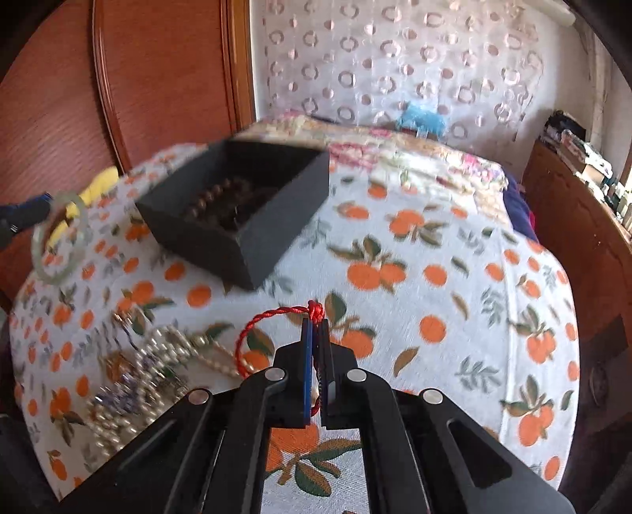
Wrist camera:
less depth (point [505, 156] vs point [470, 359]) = point [470, 359]
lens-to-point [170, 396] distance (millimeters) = 119
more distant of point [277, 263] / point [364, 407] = point [277, 263]
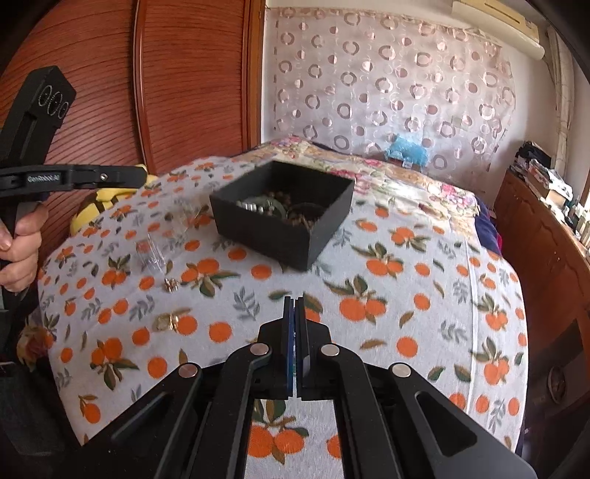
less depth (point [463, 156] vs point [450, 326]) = point [450, 326]
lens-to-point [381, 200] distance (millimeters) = 957
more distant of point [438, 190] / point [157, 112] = point [438, 190]
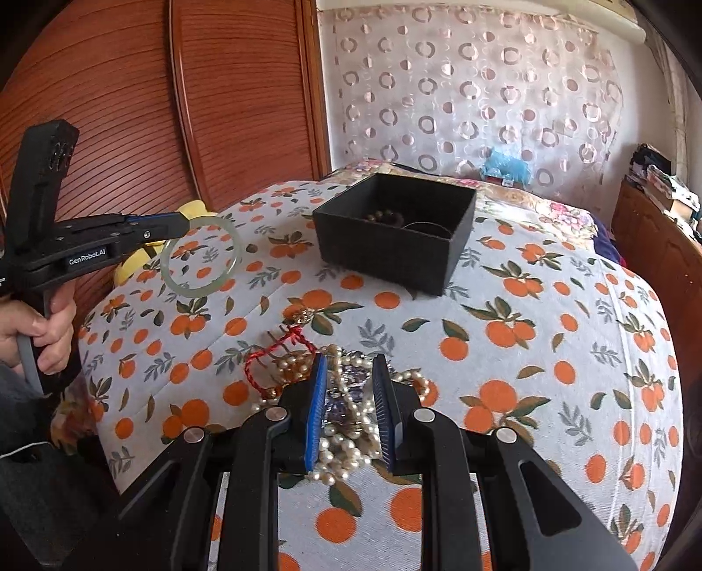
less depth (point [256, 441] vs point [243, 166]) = point [256, 441]
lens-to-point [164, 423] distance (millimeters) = 150
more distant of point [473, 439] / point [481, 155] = point [481, 155]
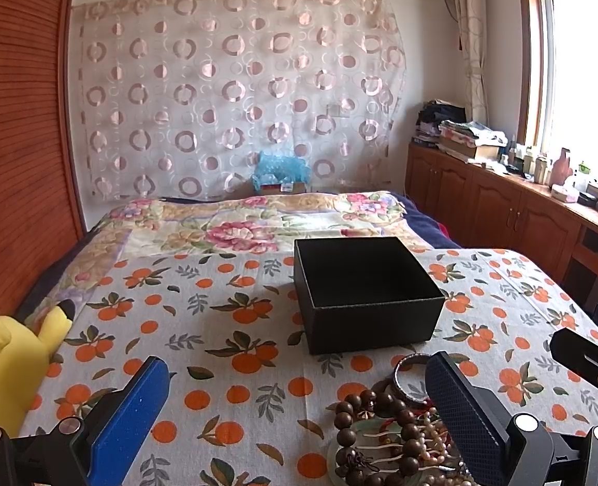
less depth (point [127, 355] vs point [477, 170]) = point [127, 355]
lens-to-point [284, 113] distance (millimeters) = 2047
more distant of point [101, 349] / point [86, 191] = point [86, 191]
